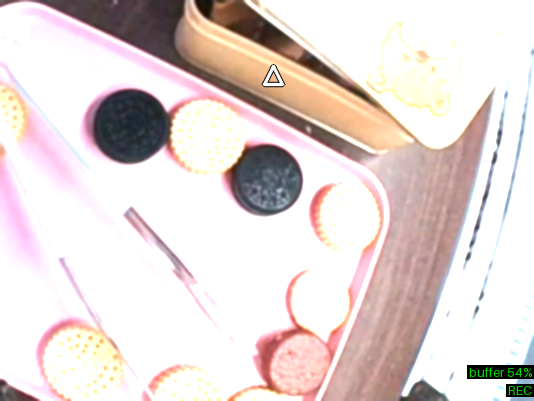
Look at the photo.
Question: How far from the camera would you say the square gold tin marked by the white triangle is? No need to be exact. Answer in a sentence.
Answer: I'd say 11 in.

